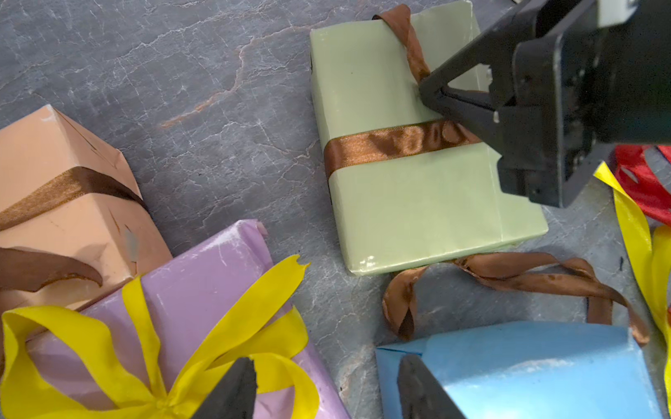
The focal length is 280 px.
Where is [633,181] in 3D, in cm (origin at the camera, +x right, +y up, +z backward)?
(26.7, 2.3, -26.6)

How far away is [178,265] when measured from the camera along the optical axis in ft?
0.47

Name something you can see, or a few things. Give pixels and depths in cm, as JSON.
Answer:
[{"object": "tan-orange box", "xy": [48, 174], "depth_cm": 16.0}, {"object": "loose brown ribbon", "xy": [522, 276], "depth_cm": 24.1}, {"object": "lilac box", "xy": [200, 272], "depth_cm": 14.5}]

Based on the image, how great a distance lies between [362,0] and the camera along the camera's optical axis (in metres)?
0.30

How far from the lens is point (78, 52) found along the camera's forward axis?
0.25 meters

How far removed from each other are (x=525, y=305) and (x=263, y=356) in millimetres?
225

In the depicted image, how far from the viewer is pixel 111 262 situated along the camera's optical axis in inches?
5.98

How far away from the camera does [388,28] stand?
210mm

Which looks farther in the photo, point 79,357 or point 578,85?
point 79,357

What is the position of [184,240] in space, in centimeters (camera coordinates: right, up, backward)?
(-12.5, -2.4, -22.3)

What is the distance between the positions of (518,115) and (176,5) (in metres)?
0.33

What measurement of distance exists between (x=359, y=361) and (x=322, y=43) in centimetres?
22.7

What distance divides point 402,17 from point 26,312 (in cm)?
27.9

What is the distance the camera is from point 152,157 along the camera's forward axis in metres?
0.24

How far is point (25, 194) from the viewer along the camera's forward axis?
0.15 m

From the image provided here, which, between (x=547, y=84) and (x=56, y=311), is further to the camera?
(x=56, y=311)

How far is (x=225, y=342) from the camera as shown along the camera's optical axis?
129mm

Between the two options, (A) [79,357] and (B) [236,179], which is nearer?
(A) [79,357]
